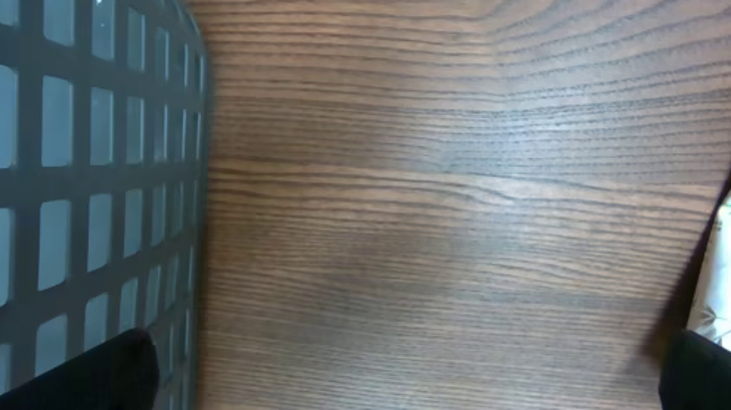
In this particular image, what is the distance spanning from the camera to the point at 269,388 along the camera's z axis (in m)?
0.330

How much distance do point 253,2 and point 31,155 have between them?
204 millimetres

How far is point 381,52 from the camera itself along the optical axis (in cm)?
30.0

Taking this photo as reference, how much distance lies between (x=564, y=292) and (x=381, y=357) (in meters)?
0.126

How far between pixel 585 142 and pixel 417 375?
186mm

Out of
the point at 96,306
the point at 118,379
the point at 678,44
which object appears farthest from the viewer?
the point at 678,44

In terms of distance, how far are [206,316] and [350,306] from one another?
0.097m

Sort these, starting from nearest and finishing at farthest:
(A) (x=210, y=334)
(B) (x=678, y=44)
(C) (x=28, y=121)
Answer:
(C) (x=28, y=121), (B) (x=678, y=44), (A) (x=210, y=334)

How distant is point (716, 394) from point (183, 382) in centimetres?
28.9

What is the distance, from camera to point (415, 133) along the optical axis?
303 millimetres

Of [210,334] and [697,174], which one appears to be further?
[210,334]

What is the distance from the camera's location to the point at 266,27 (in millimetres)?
307

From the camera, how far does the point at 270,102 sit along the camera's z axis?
312mm

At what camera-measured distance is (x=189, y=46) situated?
0.870 feet

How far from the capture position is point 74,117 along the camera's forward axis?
159mm

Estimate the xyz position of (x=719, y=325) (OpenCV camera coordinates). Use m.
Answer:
(0.205, 0.070, 0.263)

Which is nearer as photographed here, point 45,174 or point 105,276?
point 45,174

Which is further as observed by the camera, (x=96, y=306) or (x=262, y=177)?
(x=262, y=177)

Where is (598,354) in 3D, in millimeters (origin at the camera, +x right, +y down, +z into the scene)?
(151, 97, 302)

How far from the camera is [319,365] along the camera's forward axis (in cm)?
32.4

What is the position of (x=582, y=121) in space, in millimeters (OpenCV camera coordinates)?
(137, -52, 290)

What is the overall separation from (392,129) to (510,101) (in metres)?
0.077

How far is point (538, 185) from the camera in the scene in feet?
0.974
